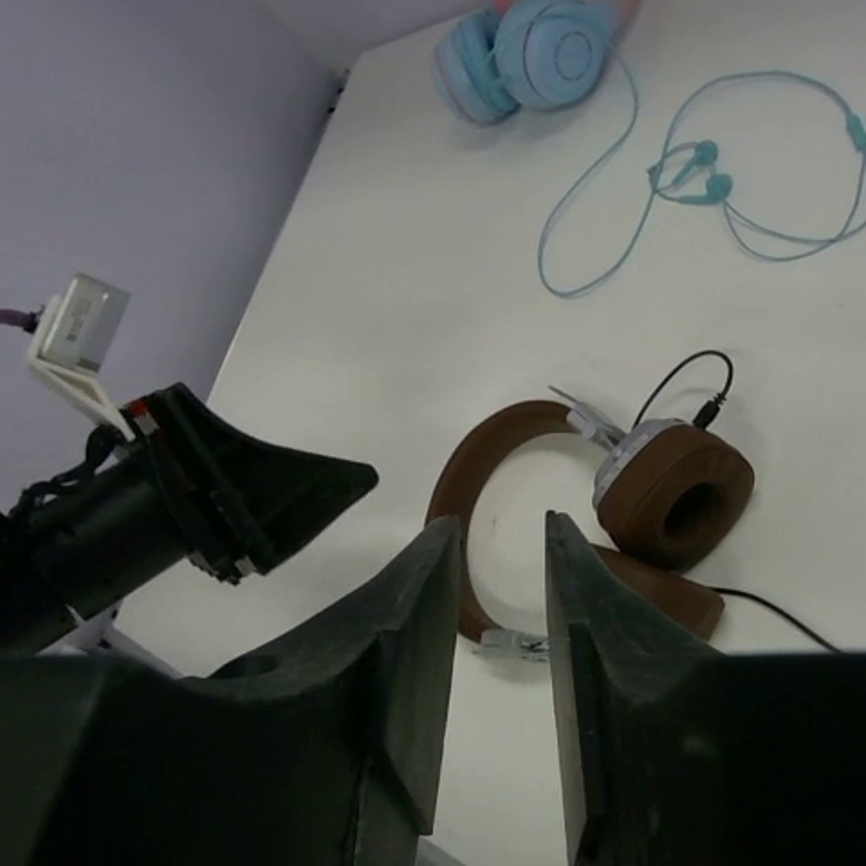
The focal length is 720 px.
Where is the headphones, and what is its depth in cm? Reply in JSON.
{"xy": [536, 58], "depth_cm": 52.4}
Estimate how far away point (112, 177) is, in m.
0.720
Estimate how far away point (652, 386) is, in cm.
43.4
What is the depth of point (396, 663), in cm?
7.6
